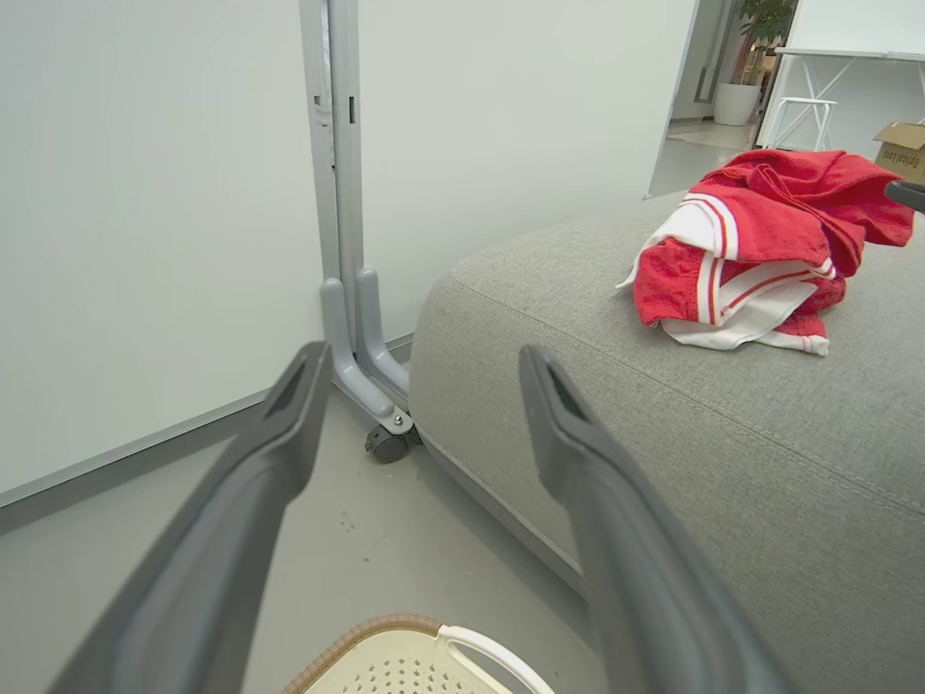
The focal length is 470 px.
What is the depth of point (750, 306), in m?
0.375
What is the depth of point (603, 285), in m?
0.475
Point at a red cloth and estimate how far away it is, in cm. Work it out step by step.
Pixel: (772, 225)
Opposite edges: (690, 190), (840, 300)
Apparent size = sqrt((840 - 690)**2 + (300 - 190)**2) = 186 px
Physical size ~ 15.7 cm
Depth = focal length * physical size / apparent size = 470 * 15.7 / 186 = 39.7 cm
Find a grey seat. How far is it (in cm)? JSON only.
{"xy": [836, 464], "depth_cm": 30.6}
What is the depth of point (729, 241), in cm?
36.9
